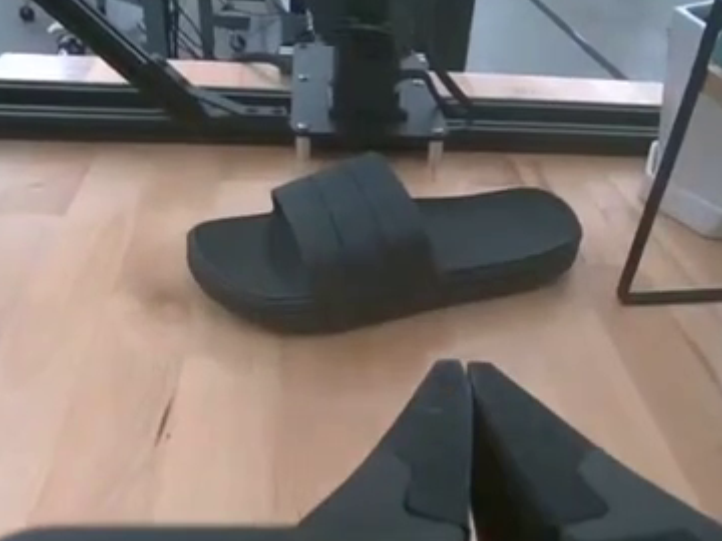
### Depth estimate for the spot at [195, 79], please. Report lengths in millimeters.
Looks like 618 millimeters.

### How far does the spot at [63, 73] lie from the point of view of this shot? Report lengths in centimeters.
59.2 centimeters from the camera.

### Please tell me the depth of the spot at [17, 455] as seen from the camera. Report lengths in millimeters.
It's 288 millimeters away.

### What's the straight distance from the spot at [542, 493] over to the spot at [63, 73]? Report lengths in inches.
Roughly 24.6 inches in a straight line.

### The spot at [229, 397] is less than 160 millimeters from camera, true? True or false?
false

